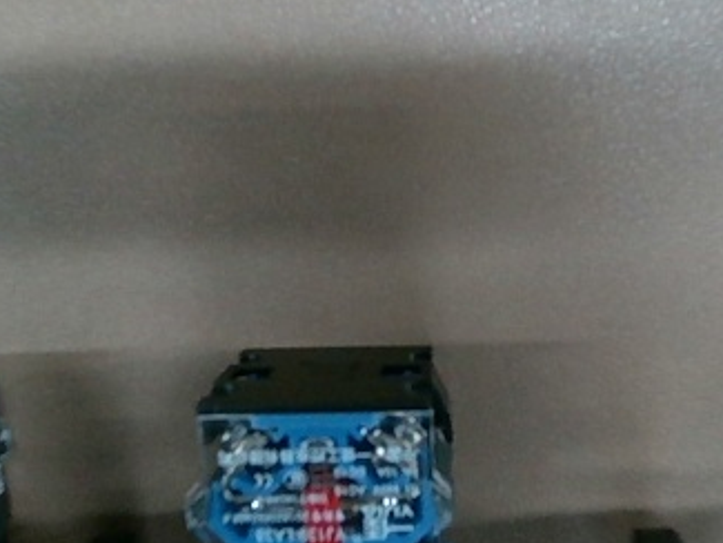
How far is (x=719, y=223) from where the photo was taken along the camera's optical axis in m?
0.136

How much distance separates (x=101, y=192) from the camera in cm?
14.4

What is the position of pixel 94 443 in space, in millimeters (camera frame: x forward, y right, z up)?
(155, -46, -30)

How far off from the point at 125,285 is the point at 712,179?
98 mm

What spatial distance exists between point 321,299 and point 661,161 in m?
0.060

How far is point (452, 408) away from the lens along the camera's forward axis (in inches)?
5.81

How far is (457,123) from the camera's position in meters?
0.136

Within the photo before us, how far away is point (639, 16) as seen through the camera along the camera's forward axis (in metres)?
0.130

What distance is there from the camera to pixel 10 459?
0.157 metres

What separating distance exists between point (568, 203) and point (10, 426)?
103 millimetres

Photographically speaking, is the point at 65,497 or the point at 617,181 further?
the point at 65,497

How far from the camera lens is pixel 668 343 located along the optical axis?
0.141 m

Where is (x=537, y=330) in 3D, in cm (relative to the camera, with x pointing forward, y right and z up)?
(14.3, 3.0, -1.0)

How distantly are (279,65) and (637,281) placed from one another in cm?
6.8

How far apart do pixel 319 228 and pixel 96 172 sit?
0.037 metres

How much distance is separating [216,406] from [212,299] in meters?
0.024

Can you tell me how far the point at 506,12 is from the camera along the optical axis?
0.431 feet

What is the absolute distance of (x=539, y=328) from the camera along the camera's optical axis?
143 millimetres

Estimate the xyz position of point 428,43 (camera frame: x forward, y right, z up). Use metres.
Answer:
(0.134, 0.011, 0.036)
